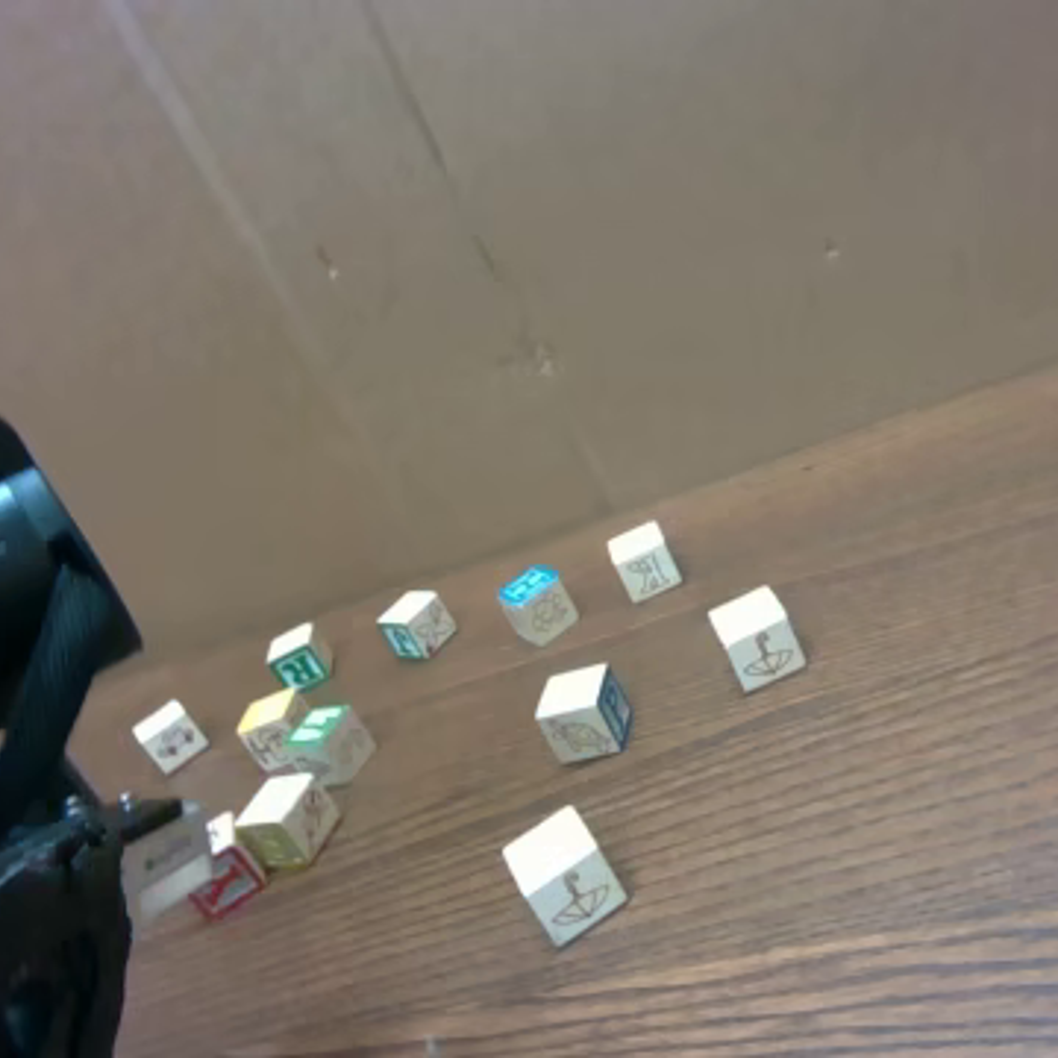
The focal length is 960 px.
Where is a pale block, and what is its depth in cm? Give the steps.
Position in the image: (571, 891)
Endpoints: (535, 830), (594, 925)
Size in pixels = sqrt((594 - 535)**2 + (925 - 830)**2) = 112 px
Actual size ~ 3.9 cm
Depth = focal length * actual size / size in pixels = 960 * 3.9 / 112 = 33.4 cm
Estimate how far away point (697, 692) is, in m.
0.438
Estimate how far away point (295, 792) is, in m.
0.453
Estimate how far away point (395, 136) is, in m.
0.557
